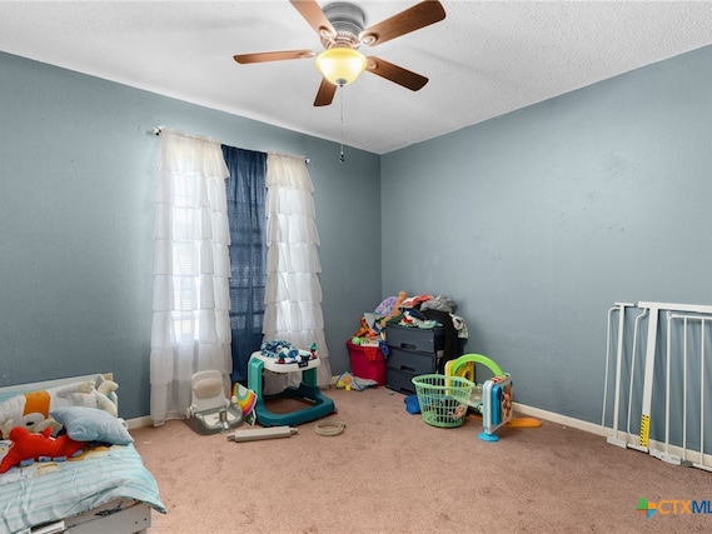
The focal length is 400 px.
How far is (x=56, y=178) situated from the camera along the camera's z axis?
261cm

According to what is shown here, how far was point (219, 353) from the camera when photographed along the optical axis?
324 cm

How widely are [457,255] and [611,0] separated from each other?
2.25m

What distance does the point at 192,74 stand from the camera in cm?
276

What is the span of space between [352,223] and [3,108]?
2.99 metres

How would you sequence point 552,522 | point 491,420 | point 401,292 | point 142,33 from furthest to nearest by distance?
point 401,292, point 491,420, point 142,33, point 552,522

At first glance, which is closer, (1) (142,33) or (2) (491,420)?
(1) (142,33)

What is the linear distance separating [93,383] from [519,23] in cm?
314

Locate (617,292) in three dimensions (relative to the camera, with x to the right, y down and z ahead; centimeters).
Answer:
(185, 18, 289)

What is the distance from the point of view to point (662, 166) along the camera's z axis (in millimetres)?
2695

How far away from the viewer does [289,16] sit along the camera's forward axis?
84.3 inches

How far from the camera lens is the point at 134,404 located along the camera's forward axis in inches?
115

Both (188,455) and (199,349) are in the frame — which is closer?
(188,455)

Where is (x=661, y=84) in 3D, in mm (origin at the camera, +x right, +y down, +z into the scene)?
(2011, -1206, 2699)

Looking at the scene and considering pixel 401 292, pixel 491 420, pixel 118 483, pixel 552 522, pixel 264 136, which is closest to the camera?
pixel 118 483

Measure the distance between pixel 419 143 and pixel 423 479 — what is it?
128 inches

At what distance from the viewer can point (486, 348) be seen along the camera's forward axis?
3.66 metres

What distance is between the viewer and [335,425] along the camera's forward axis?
117 inches

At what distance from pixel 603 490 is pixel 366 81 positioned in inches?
115

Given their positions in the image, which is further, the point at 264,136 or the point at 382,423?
the point at 264,136

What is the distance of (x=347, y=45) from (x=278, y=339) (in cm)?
251

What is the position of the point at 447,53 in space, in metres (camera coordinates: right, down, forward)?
(0.57, -1.35, 2.53)

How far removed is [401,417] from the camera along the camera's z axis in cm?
322
